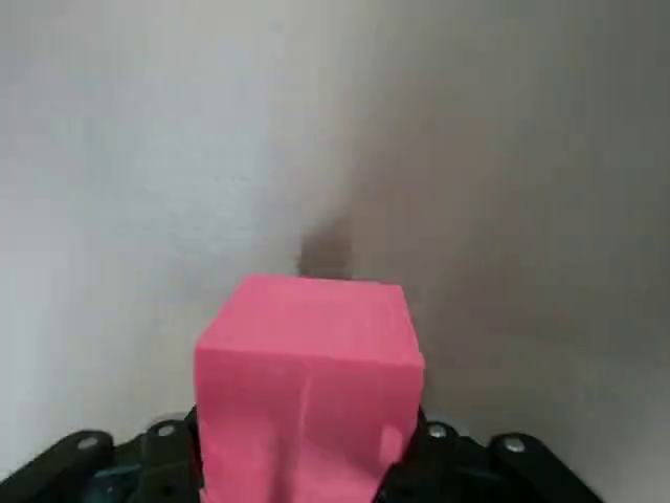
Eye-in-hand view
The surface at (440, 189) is 0.0 cm above the table.
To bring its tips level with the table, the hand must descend 5.2 cm.
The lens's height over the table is 18.2 cm.
